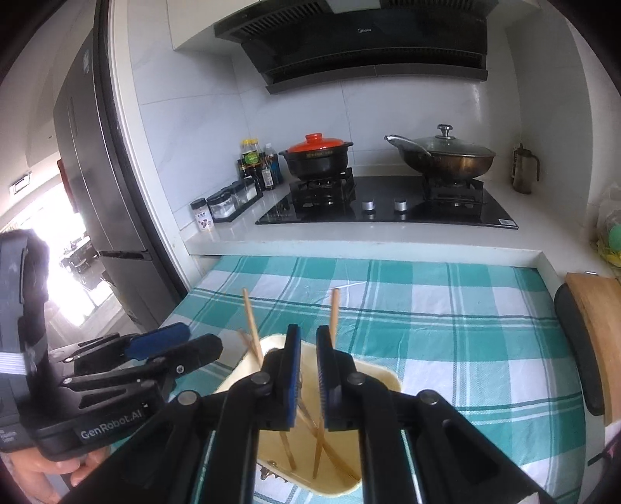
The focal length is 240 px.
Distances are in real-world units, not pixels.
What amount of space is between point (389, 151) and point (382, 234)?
56.4 centimetres

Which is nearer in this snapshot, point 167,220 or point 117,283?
point 167,220

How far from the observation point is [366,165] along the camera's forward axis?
3.075 feet

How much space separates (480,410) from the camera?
0.704 ft

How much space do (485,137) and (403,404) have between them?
1077mm

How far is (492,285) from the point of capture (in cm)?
37.9

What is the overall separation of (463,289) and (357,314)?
22.4 centimetres

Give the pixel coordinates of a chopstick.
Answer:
[333,311]

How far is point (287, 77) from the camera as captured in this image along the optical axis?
724mm

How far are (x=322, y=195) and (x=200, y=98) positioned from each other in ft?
2.08

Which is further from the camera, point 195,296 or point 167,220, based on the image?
point 167,220

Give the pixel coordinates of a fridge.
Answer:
(93, 154)

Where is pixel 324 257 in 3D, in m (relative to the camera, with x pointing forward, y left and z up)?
(0.569, -0.043, 0.025)

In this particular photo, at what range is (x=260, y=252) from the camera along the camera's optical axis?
2.084 ft

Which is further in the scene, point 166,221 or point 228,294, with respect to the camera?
point 166,221

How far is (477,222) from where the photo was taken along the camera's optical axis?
47.9 cm

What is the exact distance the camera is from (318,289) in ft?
1.63

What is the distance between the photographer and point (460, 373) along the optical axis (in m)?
0.27

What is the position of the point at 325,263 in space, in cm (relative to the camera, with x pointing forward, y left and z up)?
(55.3, -4.3, 1.1)
